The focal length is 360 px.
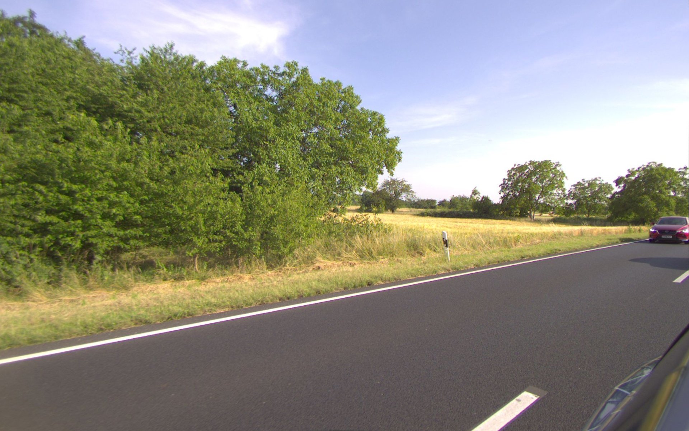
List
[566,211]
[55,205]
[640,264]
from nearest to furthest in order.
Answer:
[55,205] → [640,264] → [566,211]

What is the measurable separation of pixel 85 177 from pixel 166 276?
3.30m

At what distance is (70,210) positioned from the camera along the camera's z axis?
352 inches

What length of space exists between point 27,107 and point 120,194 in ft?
26.6

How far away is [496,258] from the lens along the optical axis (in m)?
11.3

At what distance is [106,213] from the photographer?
9371mm

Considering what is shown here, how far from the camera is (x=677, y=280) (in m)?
8.00

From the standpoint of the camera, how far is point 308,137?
73.2 feet

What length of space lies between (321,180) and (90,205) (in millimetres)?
15964

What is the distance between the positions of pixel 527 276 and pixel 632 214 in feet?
216

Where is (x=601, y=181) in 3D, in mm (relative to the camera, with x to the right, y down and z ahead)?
(47978, -5278, 65345)

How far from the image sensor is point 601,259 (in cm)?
1150

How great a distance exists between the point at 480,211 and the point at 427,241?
58.0 m

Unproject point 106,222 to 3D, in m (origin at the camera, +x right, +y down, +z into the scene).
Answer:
(-5.90, 0.27, 8.98)

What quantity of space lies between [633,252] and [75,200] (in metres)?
18.8

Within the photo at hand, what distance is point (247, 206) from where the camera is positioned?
1091 centimetres

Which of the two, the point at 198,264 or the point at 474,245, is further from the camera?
the point at 474,245

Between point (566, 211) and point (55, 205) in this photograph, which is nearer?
point (55, 205)

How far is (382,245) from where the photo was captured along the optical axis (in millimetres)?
13485

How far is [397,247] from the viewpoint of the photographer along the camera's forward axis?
14.0 m

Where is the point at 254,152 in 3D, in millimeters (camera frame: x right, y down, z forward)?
(-4821, -3202, 20109)

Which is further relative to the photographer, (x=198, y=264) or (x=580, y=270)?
(x=198, y=264)

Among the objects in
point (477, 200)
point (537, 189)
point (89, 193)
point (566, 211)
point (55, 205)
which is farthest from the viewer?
point (477, 200)
